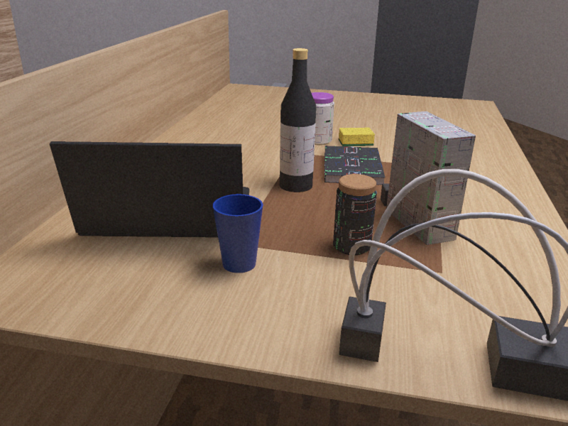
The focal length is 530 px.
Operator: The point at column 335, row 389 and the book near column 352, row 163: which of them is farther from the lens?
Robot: The book near column 352, row 163.
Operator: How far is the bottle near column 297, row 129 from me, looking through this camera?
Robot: 1.11m.
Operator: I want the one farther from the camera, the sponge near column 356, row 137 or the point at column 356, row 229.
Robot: The sponge near column 356, row 137.
